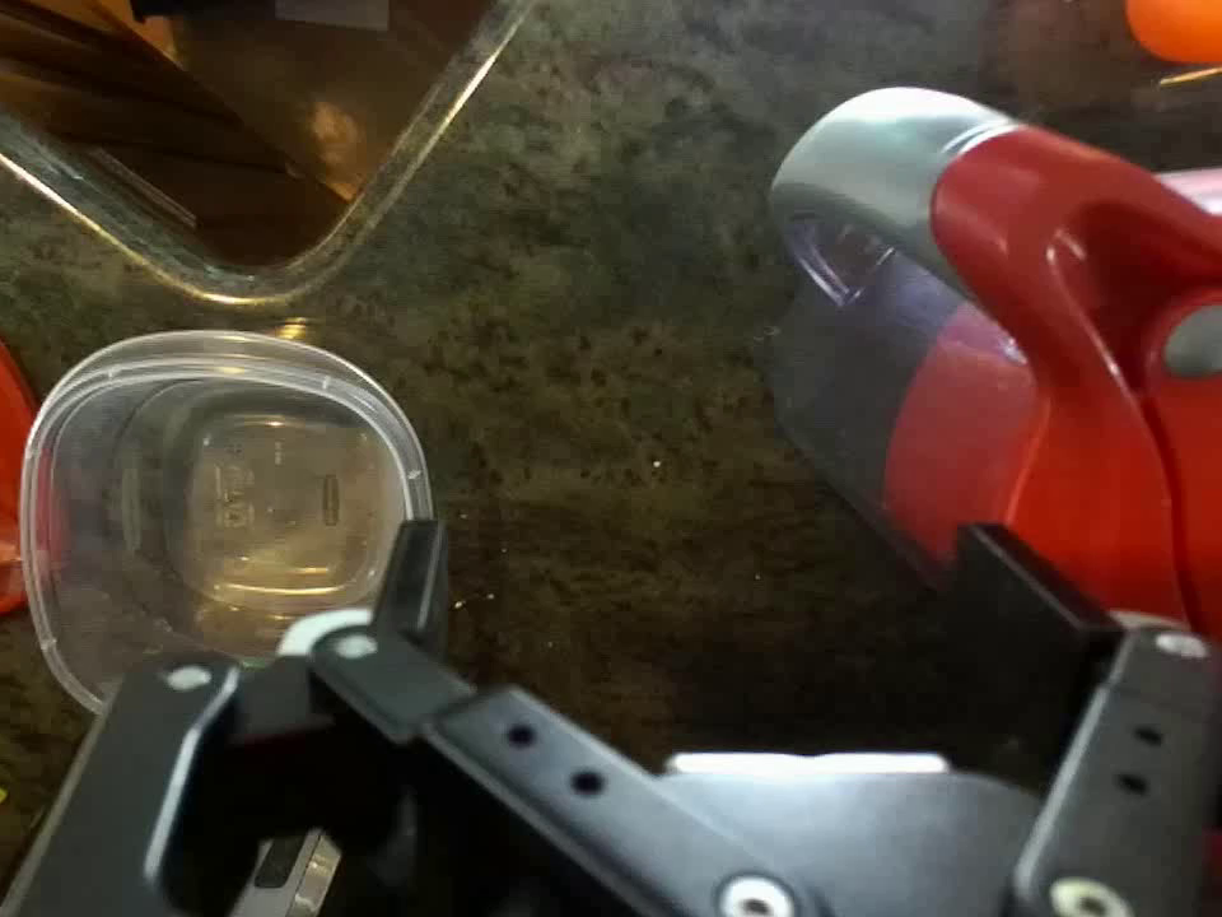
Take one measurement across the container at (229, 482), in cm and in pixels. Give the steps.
Actual size ~ 15.7 cm
Opposite edges: (23, 550), (415, 440)
Size in pixels = sqrt((415 - 23)**2 + (550 - 440)**2) = 407 px
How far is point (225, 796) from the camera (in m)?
0.103
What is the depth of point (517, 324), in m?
0.423
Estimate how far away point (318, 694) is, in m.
0.112
